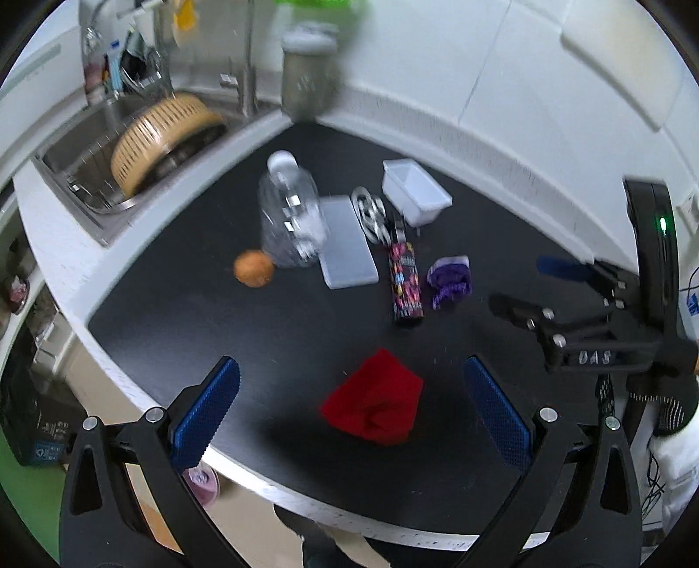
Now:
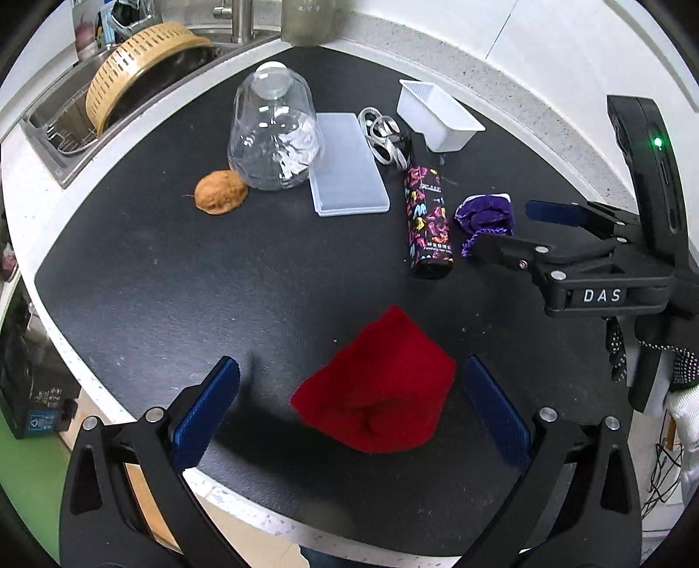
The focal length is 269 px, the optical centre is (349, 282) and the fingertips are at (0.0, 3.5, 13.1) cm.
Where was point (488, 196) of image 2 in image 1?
[450, 263]
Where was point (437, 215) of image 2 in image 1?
[412, 281]
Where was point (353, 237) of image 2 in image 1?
[354, 301]
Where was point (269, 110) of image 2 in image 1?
[285, 200]
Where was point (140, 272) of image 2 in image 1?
[194, 327]
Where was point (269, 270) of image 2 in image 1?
[295, 327]
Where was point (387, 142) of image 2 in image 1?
[374, 224]
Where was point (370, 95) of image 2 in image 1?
[360, 173]
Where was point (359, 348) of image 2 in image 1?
[362, 374]
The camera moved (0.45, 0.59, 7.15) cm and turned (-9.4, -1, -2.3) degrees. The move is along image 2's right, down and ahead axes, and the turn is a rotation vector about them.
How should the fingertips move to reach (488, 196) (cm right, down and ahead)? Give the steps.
Match in image 1: (450, 263)
Lens distortion: too large to triangulate
Depth ≈ 16.5 cm
Right of the camera ≈ 9.8 cm
Down from the camera ≈ -6.1 cm
From the fingertips = (right, down, depth) − fingertips = (9.8, -6.1, 16.5) − (0.0, 3.5, 13.1) = (9.8, -9.6, 3.4) cm
Would the fingertips close on that exact spot? no
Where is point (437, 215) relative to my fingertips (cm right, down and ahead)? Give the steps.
Match in image 1: (412, 281)
Lens distortion: too large to triangulate
Depth ≈ 15.9 cm
Right of the camera ≈ 5.6 cm
Down from the camera ≈ -4.2 cm
From the fingertips = (right, down, depth) − fingertips = (5.6, -4.2, 15.9) − (0.0, 3.5, 13.1) = (5.6, -7.7, 2.8) cm
Would the fingertips close on that exact spot? no
